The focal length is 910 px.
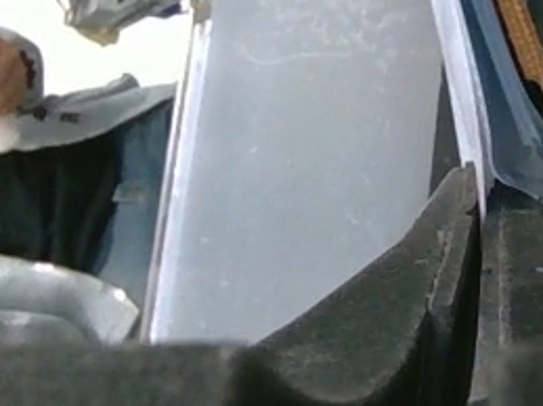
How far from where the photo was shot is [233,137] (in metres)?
0.686

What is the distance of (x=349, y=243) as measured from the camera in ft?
1.601

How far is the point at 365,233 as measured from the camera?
472mm

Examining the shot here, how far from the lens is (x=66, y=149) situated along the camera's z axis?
3.959ft

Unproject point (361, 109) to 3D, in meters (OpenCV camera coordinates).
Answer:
(0.048, -0.049, 0.492)

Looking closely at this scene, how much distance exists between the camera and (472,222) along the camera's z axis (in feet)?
0.389

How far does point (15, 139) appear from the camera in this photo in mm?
1148

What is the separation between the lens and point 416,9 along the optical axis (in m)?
0.449

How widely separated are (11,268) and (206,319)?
548 millimetres

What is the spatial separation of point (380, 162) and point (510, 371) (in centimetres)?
43.6

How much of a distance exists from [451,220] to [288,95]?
0.485 m

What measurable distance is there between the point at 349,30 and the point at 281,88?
98mm

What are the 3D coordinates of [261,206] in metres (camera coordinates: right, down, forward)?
(-0.004, 0.001, 0.614)

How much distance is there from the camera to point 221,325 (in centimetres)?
65.8

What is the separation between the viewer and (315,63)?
56.3 centimetres

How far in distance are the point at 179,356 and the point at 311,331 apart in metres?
0.051

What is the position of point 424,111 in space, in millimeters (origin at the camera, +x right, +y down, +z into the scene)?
(71, -42, 428)
